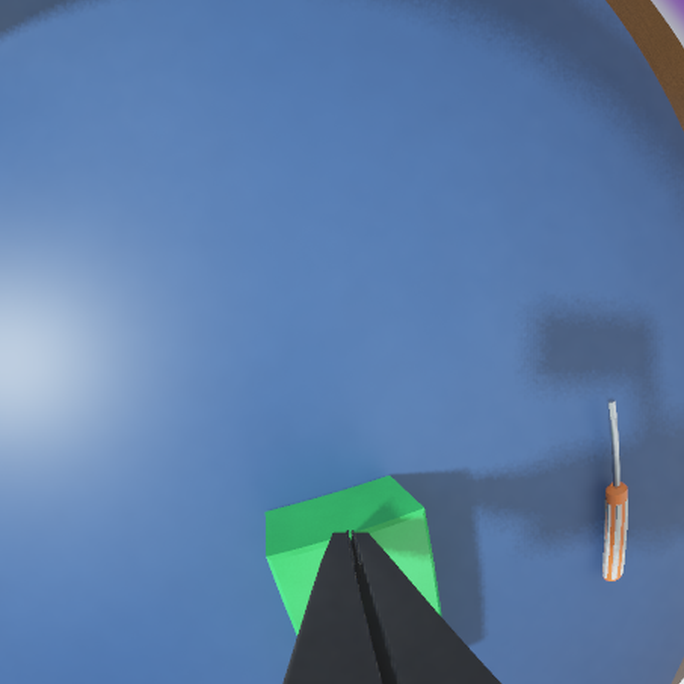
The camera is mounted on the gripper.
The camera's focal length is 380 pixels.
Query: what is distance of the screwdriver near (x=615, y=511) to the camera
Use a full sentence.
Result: Measured from the camera, the screwdriver near (x=615, y=511) is 16.8cm away.
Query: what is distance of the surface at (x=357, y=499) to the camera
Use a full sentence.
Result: Measured from the camera, the surface at (x=357, y=499) is 13.5cm away.
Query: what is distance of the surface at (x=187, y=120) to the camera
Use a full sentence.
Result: Measured from the camera, the surface at (x=187, y=120) is 14.0cm away.
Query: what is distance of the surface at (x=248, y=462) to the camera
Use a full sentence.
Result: Measured from the camera, the surface at (x=248, y=462) is 14.1cm away.
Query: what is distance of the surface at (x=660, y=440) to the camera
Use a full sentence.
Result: Measured from the camera, the surface at (x=660, y=440) is 19.3cm away.
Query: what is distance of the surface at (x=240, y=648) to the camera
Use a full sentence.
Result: Measured from the camera, the surface at (x=240, y=648) is 13.5cm away.
